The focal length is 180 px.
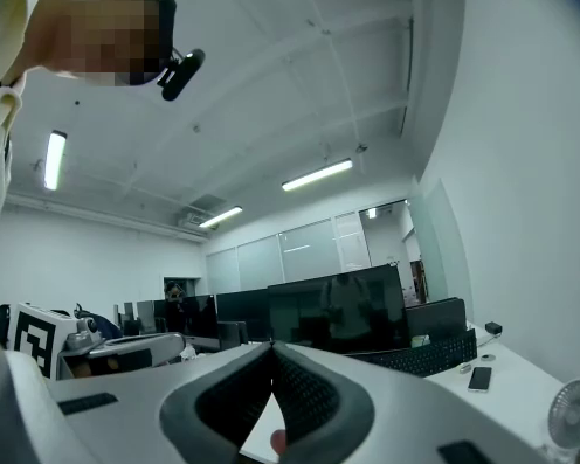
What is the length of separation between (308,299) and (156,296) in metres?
4.049

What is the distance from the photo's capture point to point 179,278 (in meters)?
3.922

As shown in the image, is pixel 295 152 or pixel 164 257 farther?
pixel 164 257

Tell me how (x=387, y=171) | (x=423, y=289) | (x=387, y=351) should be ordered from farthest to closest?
(x=423, y=289), (x=387, y=171), (x=387, y=351)

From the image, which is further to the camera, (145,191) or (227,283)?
(227,283)

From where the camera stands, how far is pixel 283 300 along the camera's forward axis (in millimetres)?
821

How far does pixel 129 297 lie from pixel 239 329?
3412 millimetres

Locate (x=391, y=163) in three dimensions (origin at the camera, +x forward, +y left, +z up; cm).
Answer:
(313.9, -193.7, 135.3)

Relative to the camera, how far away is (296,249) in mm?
3538

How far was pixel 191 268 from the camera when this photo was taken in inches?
167.22

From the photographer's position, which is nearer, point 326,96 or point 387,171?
point 326,96

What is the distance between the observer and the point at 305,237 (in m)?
3.524

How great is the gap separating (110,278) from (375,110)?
18.257ft

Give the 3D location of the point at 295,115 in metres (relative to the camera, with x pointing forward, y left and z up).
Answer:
(2.524, -0.103, 1.802)

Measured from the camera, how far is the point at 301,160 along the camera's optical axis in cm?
351.3

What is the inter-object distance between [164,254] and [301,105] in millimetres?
4182

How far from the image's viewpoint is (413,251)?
3.189 metres

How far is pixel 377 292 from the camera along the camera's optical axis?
2.201ft

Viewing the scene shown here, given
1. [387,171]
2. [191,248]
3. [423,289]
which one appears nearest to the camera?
[387,171]

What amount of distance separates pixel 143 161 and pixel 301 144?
2681 mm

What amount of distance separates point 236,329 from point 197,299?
0.346 metres

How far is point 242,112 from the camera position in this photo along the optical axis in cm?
227.5

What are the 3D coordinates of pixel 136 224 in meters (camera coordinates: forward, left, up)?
(2.985, 3.231, 0.245)
